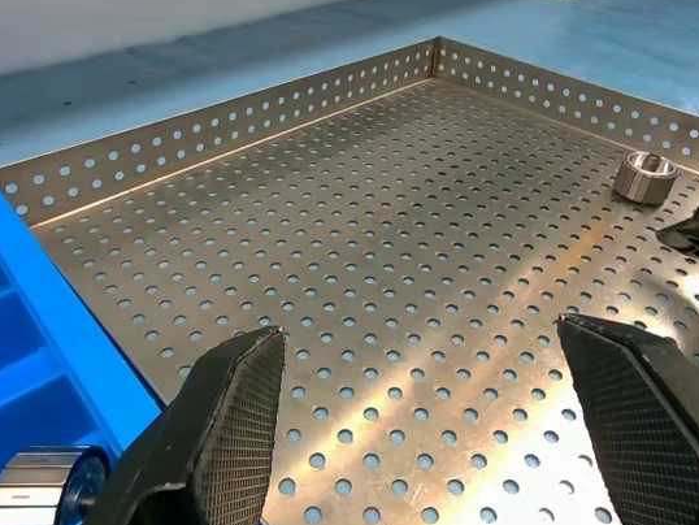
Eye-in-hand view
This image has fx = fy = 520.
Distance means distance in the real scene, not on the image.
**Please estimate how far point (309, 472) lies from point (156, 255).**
Close to 16.6 cm.

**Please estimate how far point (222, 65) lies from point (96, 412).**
Close to 46.9 cm.

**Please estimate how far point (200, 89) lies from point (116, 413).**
Close to 41.6 cm.

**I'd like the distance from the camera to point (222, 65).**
It's about 54.1 cm away.

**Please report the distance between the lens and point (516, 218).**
That's 33.6 cm.

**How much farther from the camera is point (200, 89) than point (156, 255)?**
19.3 cm farther.

